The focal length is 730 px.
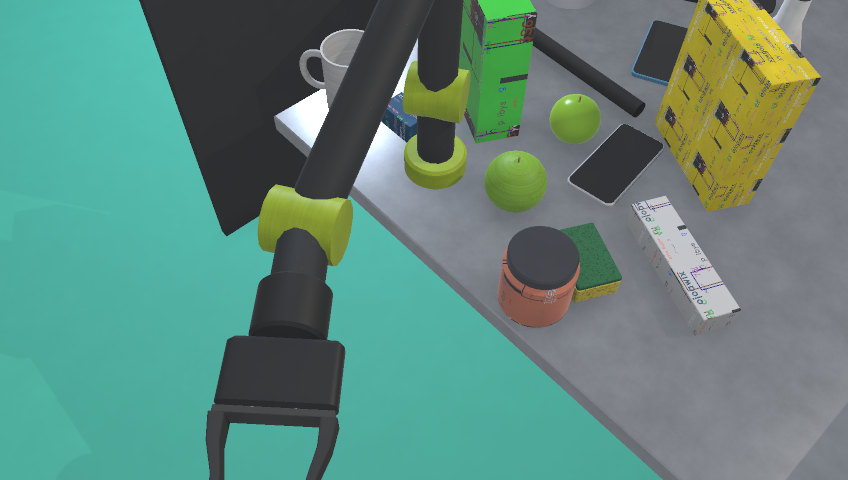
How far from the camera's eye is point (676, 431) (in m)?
0.784

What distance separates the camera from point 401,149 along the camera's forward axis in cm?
102.8

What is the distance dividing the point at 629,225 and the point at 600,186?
0.228 feet

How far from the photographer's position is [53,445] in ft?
4.660

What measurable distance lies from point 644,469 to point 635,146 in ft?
2.286

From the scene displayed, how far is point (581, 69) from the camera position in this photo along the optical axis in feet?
3.601

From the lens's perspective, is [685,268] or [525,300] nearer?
[525,300]

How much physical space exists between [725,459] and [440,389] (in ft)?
2.581

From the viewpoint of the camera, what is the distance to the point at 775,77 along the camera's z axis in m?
0.794

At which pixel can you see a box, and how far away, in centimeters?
[682,266], 86.7 centimeters

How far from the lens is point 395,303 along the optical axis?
5.306 feet

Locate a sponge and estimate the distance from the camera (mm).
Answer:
(593, 264), 872 mm

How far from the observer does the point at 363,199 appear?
0.982m

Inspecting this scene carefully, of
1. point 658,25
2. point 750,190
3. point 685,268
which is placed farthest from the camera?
point 658,25

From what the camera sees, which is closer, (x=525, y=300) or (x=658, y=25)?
(x=525, y=300)

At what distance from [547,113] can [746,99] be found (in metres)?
0.303

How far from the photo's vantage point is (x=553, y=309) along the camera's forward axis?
32.40 inches

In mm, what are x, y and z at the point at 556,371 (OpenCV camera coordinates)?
(151, 150, 830)

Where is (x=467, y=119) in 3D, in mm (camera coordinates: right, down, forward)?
(63, -174, 1053)
